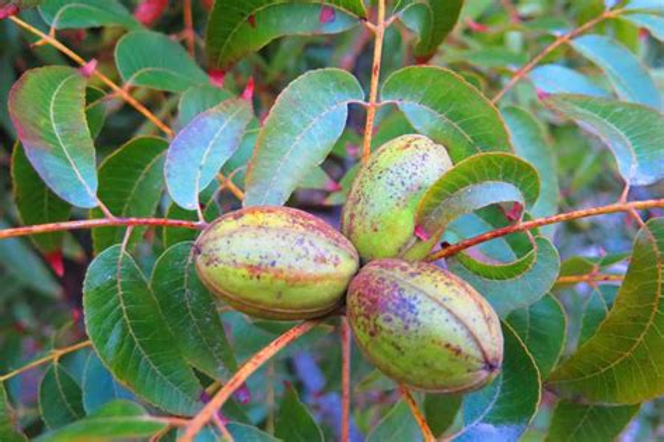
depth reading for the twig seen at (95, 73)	42.0 cm
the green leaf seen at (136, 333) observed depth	35.6 cm
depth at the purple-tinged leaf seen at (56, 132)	37.2 cm
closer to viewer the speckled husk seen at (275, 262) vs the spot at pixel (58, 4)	the speckled husk seen at (275, 262)
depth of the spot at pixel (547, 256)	36.5 cm
